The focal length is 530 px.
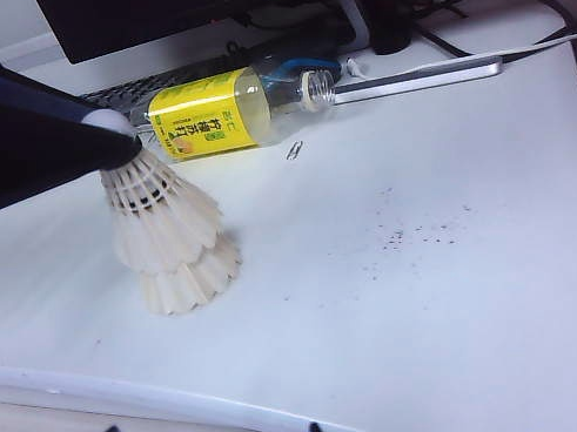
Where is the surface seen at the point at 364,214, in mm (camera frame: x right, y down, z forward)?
(45, -1, 315)

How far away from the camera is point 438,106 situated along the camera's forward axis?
15.73 inches

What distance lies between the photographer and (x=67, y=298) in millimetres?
345

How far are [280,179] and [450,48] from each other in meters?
0.203

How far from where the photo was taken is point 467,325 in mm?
225

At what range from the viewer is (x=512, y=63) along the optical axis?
1.360ft

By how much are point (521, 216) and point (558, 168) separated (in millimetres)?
44

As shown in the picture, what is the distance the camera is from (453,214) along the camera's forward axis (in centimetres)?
28.8

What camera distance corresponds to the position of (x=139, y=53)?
0.673 m

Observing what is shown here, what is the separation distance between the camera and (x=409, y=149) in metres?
0.360

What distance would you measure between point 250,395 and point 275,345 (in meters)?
0.028

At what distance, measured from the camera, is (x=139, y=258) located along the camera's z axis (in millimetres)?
278

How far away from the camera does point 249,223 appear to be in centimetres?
35.0

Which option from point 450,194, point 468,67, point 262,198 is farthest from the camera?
point 468,67

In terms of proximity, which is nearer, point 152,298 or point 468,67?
point 152,298

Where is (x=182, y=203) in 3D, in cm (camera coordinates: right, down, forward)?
(-5.6, -0.6, 27.8)

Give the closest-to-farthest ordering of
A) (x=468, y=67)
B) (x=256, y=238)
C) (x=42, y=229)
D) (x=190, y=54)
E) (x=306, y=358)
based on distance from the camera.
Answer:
(x=306, y=358), (x=256, y=238), (x=468, y=67), (x=42, y=229), (x=190, y=54)

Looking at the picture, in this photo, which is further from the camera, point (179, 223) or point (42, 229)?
point (42, 229)

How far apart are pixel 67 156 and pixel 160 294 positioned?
0.096 metres

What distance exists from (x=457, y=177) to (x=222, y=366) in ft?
0.564

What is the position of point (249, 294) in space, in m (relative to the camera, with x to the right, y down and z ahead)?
(-0.021, 0.042, 0.289)

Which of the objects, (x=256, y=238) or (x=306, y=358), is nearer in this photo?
(x=306, y=358)

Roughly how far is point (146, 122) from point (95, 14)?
0.171 metres
